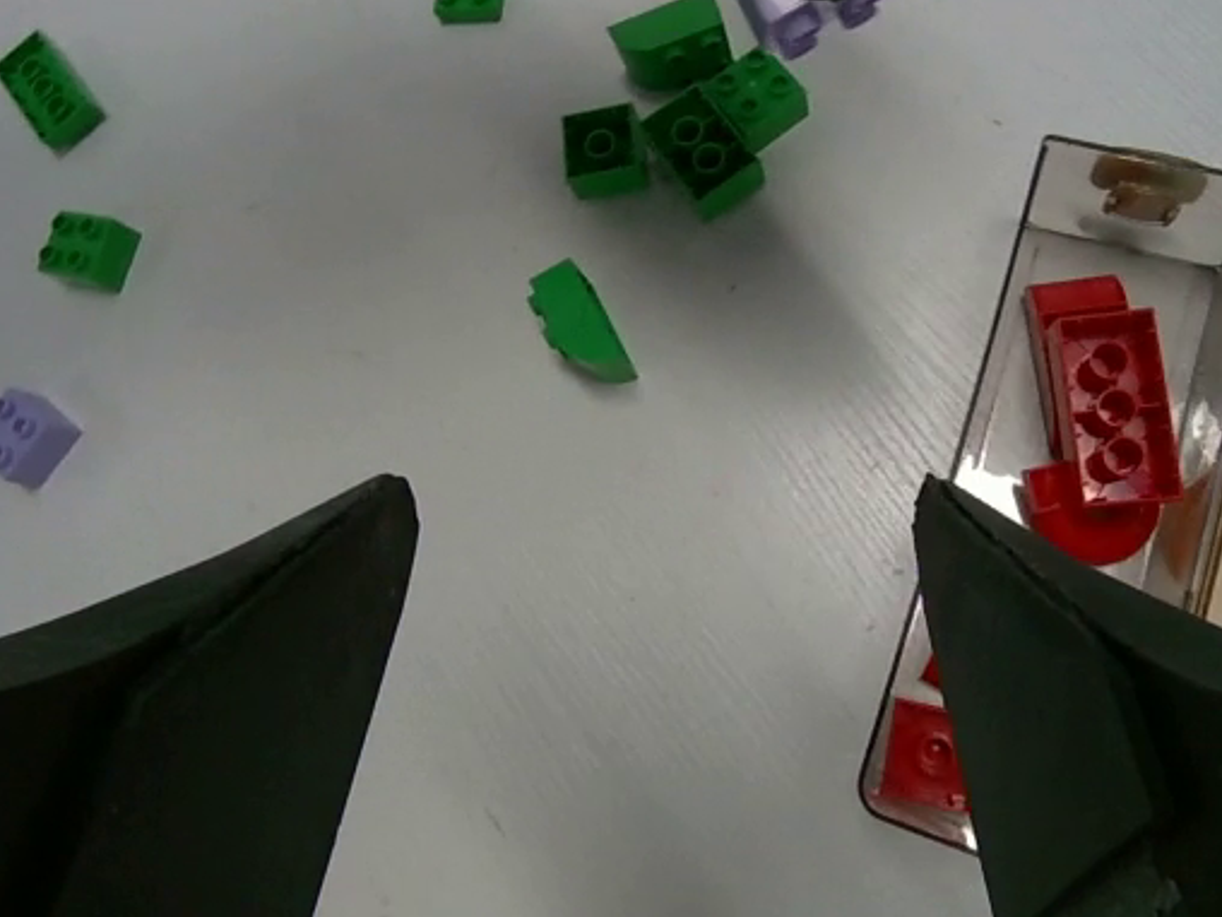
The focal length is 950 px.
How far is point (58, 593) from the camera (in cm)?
41.3
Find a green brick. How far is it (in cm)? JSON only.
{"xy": [37, 71], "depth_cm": 48.1}
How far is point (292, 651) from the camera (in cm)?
10.7
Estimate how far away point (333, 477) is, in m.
0.40
